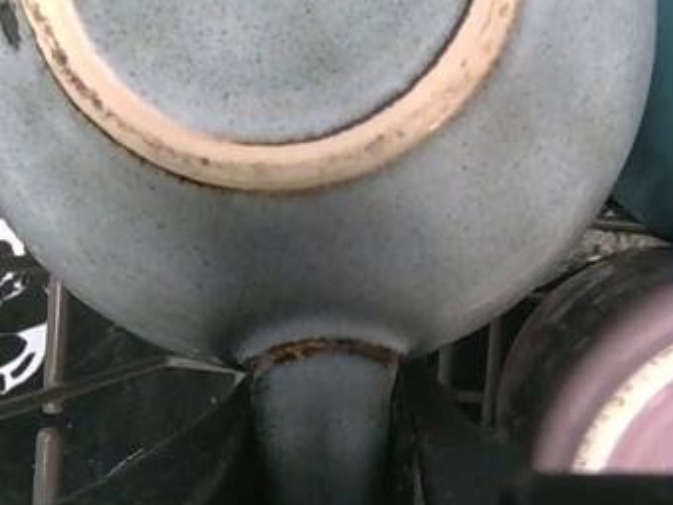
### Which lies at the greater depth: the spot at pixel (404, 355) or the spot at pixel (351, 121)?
the spot at pixel (404, 355)

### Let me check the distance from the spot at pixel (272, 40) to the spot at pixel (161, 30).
around 0.4 inches

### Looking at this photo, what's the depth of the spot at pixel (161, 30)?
around 3.0 inches

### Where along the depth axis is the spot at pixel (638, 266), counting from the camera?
around 6.0 inches

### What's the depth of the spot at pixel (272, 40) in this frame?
around 3.0 inches

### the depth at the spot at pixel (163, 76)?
around 3.1 inches

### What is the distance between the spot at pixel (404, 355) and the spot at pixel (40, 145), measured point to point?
around 2.0 inches

